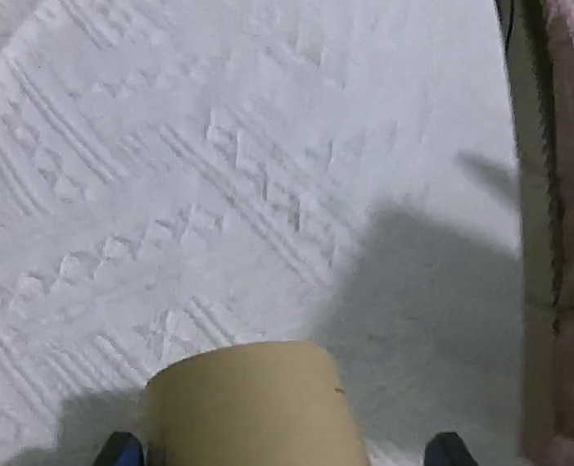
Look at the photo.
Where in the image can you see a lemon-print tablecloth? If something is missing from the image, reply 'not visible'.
not visible

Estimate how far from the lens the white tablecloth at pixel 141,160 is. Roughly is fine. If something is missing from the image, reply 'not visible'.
About 193 mm.

